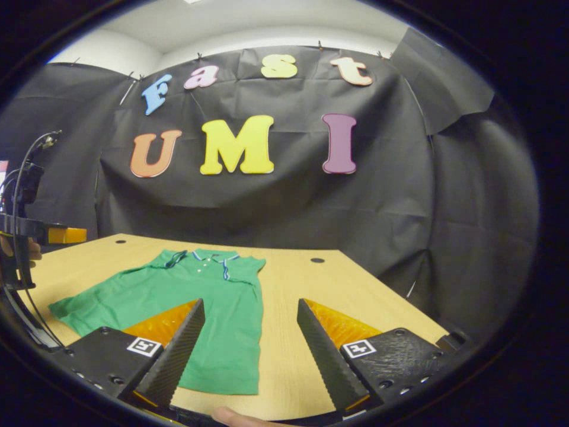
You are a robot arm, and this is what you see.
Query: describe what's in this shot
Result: A fisheye view of a green collared shirt laid on a light wooden table, with black and orange gripper jaws in front and colorful letters spelling "Fast UMI" on a black backdrop.
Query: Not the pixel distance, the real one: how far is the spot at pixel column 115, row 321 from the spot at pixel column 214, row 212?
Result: 0.669 m
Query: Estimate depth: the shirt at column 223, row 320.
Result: 0.292 m
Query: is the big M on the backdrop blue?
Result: No, it's yellow.
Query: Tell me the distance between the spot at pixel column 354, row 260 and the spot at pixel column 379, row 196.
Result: 0.333 m
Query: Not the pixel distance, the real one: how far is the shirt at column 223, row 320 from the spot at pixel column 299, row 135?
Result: 0.785 m
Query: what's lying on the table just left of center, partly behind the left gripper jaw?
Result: It's a green short-sleeved polo shirt.
